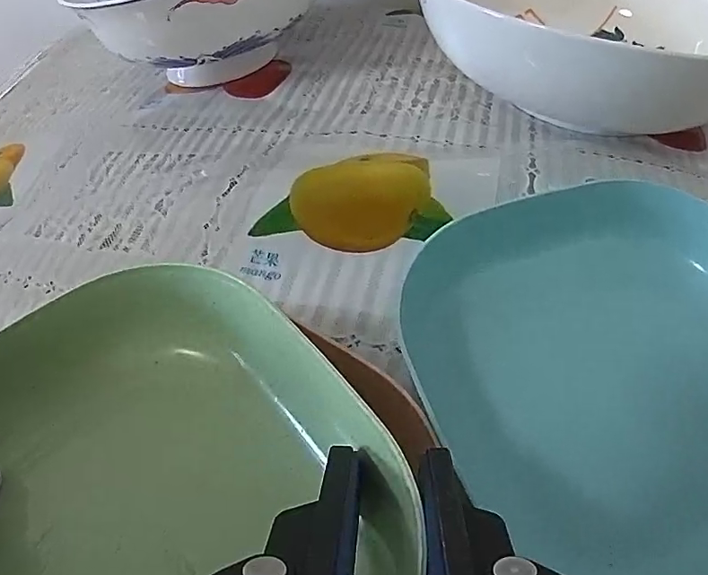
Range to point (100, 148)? That's 11.3 inches.
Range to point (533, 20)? That's 12.5 inches.
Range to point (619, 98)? That's 8.2 inches.
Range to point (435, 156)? That's 9.7 inches.
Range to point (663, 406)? That's 6.1 inches.
